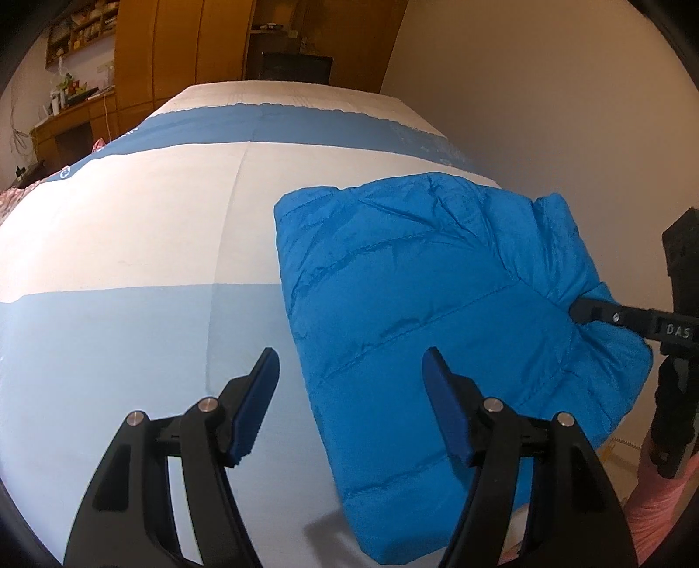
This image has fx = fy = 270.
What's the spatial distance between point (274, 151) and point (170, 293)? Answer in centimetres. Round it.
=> 32
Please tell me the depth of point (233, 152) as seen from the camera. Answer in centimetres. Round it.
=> 39
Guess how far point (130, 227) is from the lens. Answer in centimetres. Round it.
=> 25
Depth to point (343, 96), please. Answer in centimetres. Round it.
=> 83
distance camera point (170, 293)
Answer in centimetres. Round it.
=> 22
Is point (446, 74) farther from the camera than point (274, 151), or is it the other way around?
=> point (446, 74)
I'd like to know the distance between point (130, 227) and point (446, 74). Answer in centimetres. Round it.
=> 196
